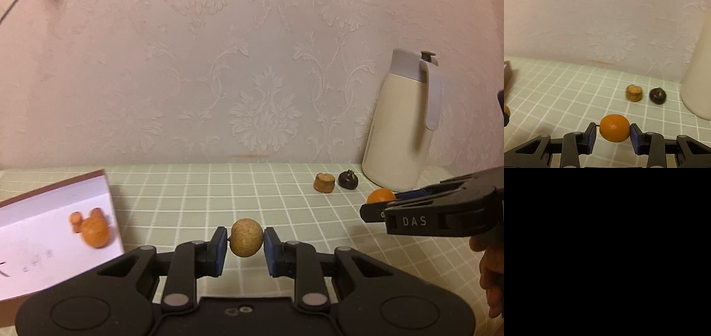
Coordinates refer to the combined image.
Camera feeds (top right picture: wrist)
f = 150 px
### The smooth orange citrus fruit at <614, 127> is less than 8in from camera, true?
yes

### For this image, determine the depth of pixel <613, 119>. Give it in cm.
13.5

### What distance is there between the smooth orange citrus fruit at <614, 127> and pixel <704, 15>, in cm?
32.8

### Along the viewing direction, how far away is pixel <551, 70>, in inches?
15.8

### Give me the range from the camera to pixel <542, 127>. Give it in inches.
9.8

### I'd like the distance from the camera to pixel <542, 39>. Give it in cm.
43.8

